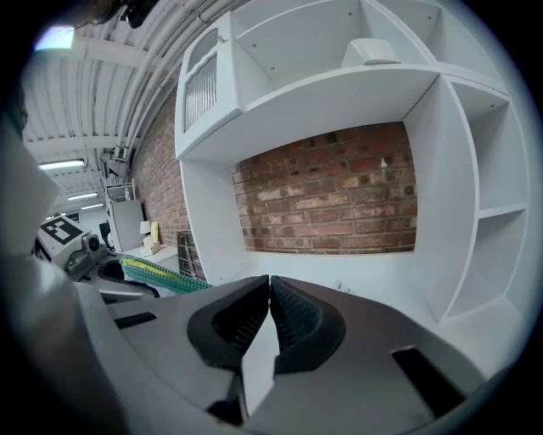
Operator: At what distance from the camera does pixel 373,143 appear? No need to be exact.
Robot: 35 centimeters
Operator: How far is pixel 310,194 from where the picture was taken? No need to be exact.
Robot: 50 centimeters
Operator: Depth of pixel 184,223 from the viewer? No need to be exact.
Robot: 102 centimeters
